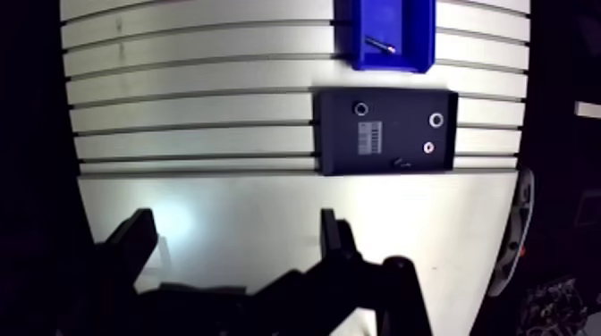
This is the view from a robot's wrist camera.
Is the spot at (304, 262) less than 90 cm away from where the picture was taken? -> Yep
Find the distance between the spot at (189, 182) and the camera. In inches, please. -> 20.9
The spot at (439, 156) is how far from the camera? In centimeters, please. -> 52.0
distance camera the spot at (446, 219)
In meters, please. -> 0.558
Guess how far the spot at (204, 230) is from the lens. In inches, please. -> 22.2
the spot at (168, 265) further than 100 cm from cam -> Nope
